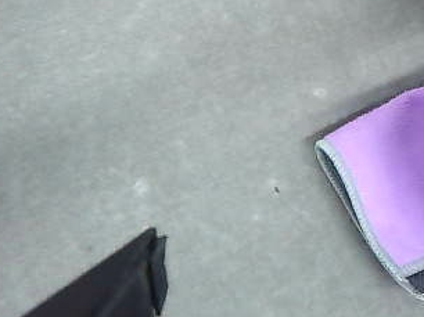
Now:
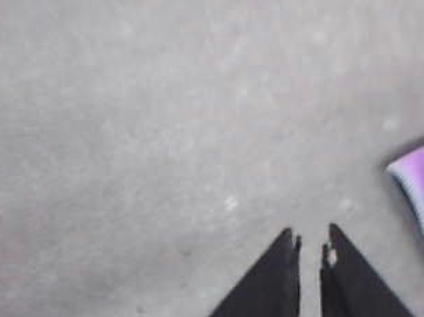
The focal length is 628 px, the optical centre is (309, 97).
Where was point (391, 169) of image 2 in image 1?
[321, 144]
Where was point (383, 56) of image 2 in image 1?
[311, 13]
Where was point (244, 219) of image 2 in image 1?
[157, 205]
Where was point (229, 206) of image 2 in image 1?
[138, 191]
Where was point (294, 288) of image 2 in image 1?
on the gripper
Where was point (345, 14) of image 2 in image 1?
out of view
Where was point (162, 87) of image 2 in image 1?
[53, 51]
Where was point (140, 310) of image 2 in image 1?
hidden
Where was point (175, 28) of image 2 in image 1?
out of view
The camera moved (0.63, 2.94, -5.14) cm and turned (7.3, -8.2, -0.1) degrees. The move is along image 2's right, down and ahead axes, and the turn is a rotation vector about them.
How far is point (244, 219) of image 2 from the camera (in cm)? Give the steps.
Same point in image 1: (157, 205)
Lens distortion: small
Without the rotation = (157, 205) rotated by (-7.3, 8.2, 0.1) degrees = (246, 286)
Disparity in y = 286 - 219 = 67 px
Pixels from centre = 286 - 97 = 189 px
Depth = (focal length * move down - pixels from centre * move ahead) / disparity = (628 * 2.94 - 189 * (-5.14)) / 67 = (1846.32 - (-971.46)) / 67 = 2817.78 / 67 = 42.1 cm
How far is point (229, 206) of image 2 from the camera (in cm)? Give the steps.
Same point in image 1: (138, 191)
Lens distortion: small
Without the rotation = (138, 191) rotated by (-7.3, 8.2, 0.1) degrees = (228, 271)
Disparity in y = 271 - 206 = 65 px
Pixels from centre = 271 - 97 = 174 px
Depth = (focal length * move down - pixels from centre * move ahead) / disparity = (628 * 2.94 - 174 * (-5.14)) / 65 = (1846.32 - (-894.36)) / 65 = 2740.68 / 65 = 42.2 cm
